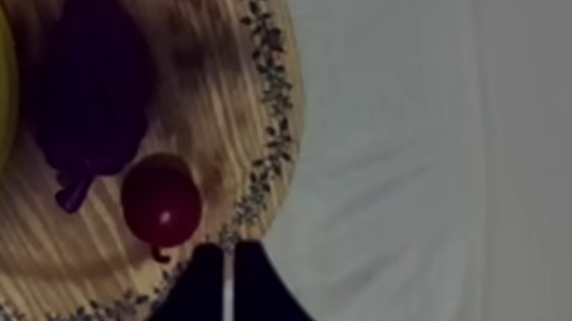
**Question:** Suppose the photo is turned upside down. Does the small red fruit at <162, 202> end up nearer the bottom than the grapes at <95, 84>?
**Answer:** no

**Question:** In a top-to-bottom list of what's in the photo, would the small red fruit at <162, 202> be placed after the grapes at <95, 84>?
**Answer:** yes

